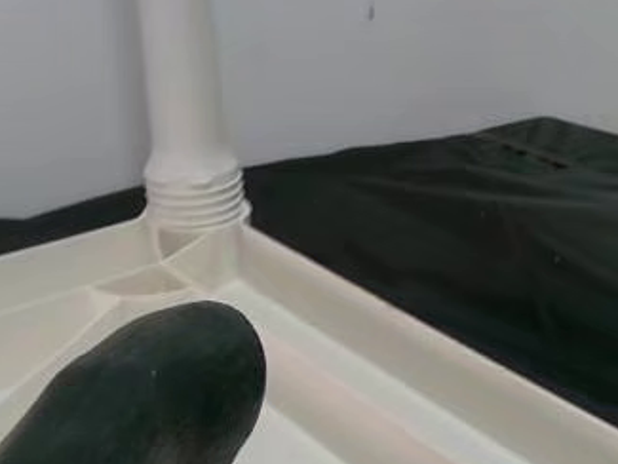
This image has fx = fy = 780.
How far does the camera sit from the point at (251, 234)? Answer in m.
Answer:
0.376
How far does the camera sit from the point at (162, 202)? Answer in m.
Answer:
0.377
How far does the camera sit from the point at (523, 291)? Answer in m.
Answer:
0.401
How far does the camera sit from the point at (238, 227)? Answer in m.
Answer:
0.378
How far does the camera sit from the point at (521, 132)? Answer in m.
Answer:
0.653
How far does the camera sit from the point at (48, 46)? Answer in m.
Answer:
0.458
